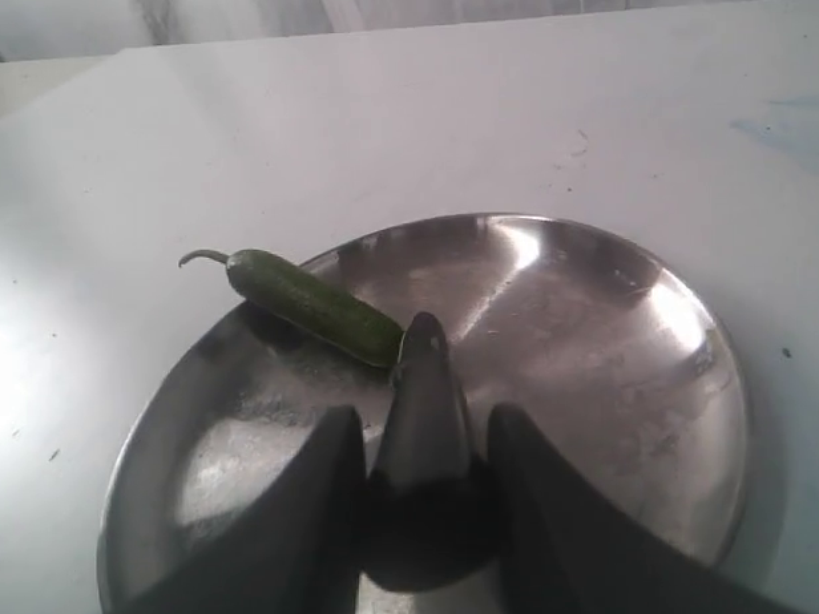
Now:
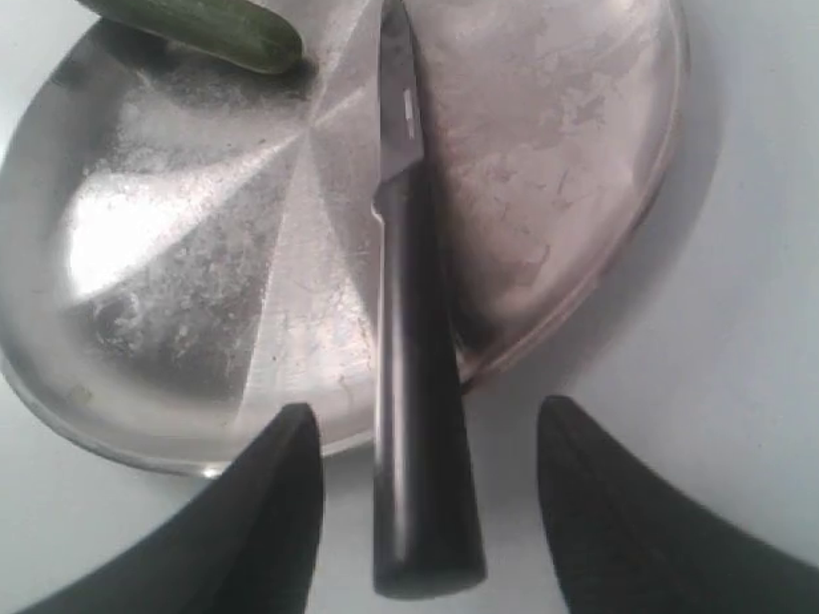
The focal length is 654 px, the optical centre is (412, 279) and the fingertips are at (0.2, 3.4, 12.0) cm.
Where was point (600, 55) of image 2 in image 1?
[672, 395]
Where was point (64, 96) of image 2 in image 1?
[202, 366]
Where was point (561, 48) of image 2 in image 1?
[637, 383]
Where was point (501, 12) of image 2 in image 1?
[584, 341]
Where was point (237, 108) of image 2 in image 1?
[348, 392]
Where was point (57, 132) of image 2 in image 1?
[189, 396]
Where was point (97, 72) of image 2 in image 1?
[234, 345]
